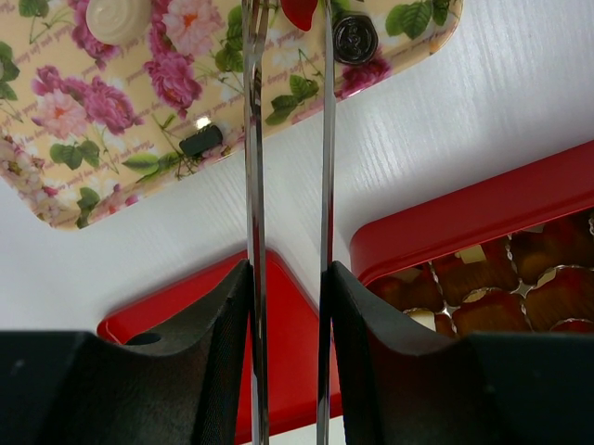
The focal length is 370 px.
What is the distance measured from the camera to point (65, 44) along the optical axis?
0.210 metres

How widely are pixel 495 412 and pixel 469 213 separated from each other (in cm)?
19.4

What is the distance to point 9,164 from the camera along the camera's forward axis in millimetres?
243

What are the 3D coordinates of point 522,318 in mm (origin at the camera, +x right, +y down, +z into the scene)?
(147, 61, 235)

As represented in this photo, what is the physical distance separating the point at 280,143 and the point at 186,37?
0.261 feet

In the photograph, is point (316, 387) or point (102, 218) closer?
point (102, 218)

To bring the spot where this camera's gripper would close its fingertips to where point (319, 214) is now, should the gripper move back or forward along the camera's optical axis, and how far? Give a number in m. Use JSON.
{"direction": "forward", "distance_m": 0.102}

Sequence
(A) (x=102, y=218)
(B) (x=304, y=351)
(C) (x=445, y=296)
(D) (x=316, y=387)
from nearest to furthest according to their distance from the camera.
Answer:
(C) (x=445, y=296) → (A) (x=102, y=218) → (B) (x=304, y=351) → (D) (x=316, y=387)

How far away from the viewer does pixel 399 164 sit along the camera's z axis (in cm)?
23.0

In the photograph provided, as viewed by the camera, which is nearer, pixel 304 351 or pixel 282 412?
pixel 304 351

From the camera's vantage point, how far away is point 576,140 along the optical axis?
213 mm

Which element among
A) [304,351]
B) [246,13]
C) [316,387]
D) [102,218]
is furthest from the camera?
[316,387]

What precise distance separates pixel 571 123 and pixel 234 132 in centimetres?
19.9

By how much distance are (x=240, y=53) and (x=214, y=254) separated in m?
0.141

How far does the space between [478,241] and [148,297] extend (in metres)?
0.247

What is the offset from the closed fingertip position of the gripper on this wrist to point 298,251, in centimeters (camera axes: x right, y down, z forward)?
(0.4, 0.2, 11.7)

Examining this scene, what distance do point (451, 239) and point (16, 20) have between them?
0.274 m

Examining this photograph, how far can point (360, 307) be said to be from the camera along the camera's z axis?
0.093m

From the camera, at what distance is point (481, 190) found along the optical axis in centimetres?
22.1

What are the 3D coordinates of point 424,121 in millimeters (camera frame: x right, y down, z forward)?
(76, -61, 217)

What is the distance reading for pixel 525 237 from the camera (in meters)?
0.227

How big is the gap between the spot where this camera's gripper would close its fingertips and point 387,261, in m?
0.076

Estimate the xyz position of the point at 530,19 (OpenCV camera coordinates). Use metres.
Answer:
(0.121, -0.107, 0.188)

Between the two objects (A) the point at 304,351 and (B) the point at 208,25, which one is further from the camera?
(A) the point at 304,351

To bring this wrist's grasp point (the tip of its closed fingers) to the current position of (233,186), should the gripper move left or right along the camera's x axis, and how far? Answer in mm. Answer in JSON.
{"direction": "left", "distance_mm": 40}

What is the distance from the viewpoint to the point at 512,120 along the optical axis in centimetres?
21.1

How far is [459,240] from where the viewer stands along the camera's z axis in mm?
192
